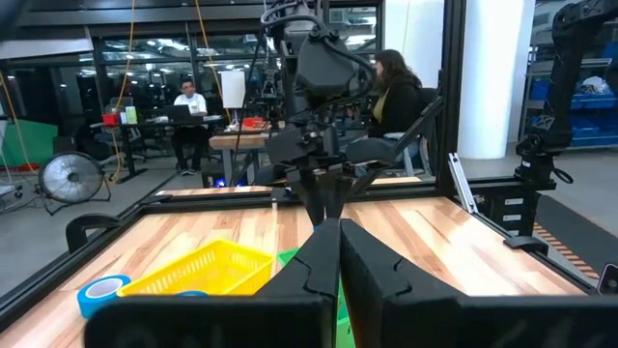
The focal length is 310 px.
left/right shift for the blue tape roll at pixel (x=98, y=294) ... Left 0.28m
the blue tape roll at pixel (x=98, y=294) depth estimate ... 0.40m
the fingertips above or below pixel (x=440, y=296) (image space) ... Above
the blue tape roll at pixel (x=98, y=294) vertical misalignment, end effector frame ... Down 0.22m
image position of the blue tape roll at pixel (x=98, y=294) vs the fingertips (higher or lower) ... Lower
